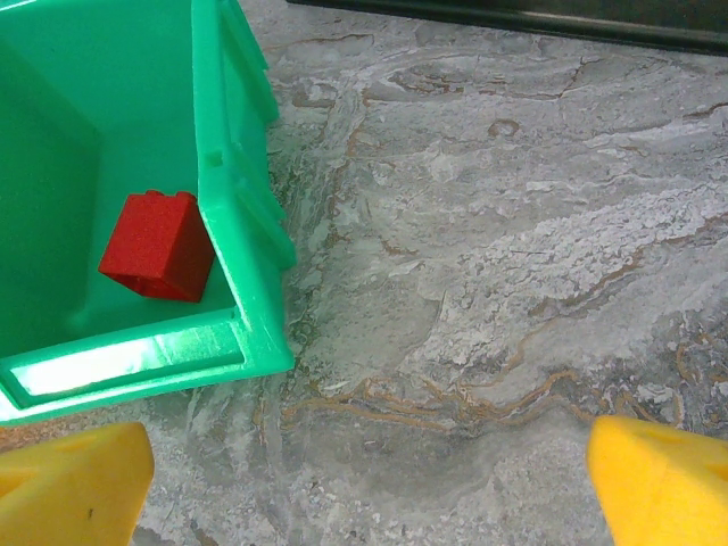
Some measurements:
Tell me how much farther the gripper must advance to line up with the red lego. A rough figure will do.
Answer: 100 millimeters.
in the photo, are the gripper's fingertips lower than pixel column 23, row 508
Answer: No.
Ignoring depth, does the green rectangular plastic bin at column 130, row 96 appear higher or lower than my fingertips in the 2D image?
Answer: Higher.
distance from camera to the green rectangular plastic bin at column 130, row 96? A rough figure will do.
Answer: 242 millimeters.
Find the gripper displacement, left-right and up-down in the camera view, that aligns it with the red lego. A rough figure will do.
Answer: 85 millimeters left; 2 millimeters up.
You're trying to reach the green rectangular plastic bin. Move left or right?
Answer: Left.
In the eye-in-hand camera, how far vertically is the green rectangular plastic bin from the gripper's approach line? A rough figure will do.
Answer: 57 millimeters up.
